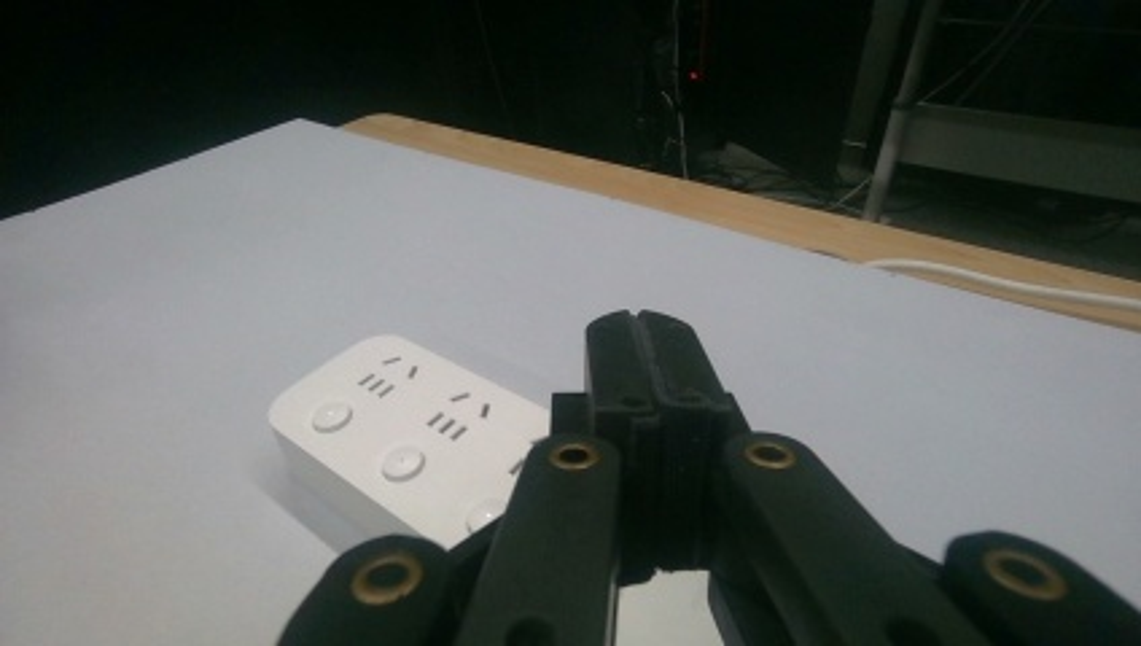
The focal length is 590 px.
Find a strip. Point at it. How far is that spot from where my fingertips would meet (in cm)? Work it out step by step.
Where the fingertips would meet: at (616, 357), depth: about 11.2 cm
Strip: at (391, 432), depth: about 22.8 cm
Forward = object depth - fingertip depth = 22.8 - 11.2 = 11.6 cm
Right of the fingertips: about -7.8 cm
Down from the fingertips: about 3.6 cm
Distance = sqrt(forward^2 + right^2 + down^2) = sqrt(11.6^2 + (-7.8)^2 + 3.6^2) = 14.4 cm
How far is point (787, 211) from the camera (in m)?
0.457
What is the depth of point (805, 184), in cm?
189.3
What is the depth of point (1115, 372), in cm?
28.2
